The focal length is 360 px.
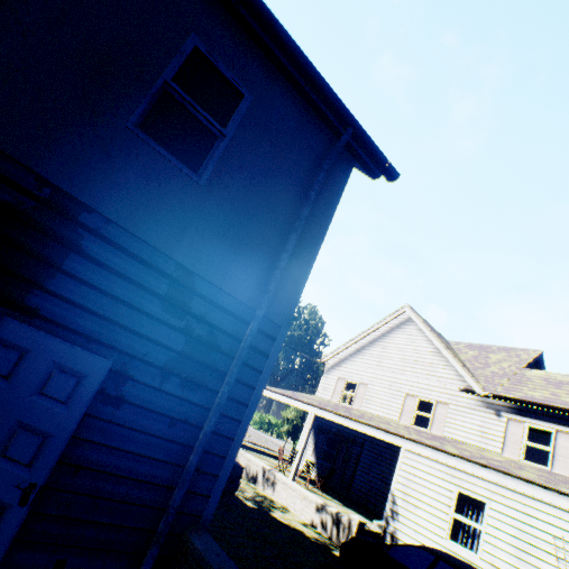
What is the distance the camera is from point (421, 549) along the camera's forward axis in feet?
25.9

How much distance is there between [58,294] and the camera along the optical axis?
350cm

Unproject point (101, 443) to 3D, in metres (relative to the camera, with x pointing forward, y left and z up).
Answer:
(3.70, 1.89, -1.65)

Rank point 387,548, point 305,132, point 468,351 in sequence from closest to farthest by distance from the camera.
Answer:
point 305,132
point 387,548
point 468,351

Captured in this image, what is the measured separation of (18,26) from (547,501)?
14182 millimetres

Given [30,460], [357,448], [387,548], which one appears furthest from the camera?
[357,448]

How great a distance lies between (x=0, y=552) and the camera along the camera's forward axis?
2.71 meters

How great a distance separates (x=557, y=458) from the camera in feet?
45.6

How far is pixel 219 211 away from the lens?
4.61m

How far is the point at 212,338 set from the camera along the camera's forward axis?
4514mm

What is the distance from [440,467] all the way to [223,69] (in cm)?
1298

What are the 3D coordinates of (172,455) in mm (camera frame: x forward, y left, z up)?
(4158, 1305, -1980)

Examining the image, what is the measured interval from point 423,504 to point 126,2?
1440 cm

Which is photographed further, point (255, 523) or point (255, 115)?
point (255, 523)

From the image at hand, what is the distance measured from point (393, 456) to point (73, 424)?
1867 cm

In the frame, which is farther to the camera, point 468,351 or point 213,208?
point 468,351

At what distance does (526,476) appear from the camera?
1065 cm

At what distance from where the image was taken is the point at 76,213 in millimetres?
3611

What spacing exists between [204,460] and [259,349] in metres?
1.52

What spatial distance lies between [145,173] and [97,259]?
1113 millimetres

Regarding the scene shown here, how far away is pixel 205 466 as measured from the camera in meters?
4.41

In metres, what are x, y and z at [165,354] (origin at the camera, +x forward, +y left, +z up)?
(4.14, 1.38, -0.80)

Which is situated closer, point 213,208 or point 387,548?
point 213,208
